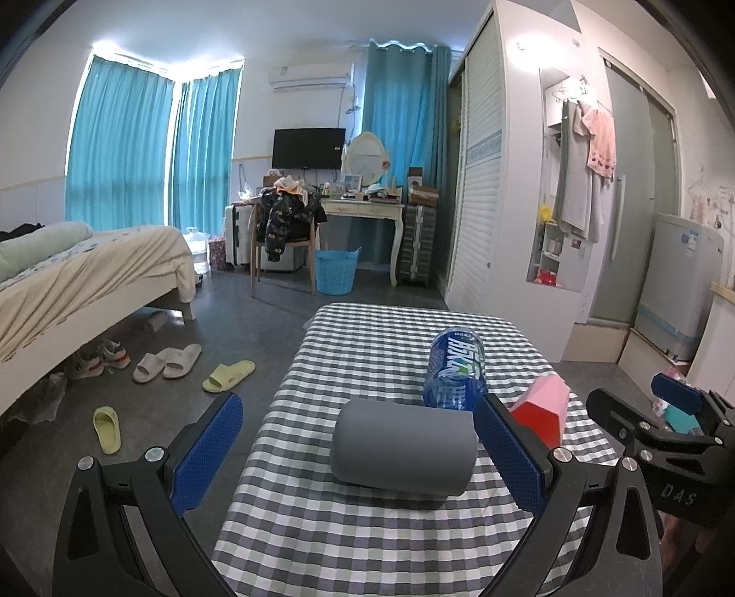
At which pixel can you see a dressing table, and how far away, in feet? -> x=363, y=209, 7.4 ft
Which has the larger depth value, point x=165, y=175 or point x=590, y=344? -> point x=165, y=175
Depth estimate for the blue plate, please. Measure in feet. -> Not found.
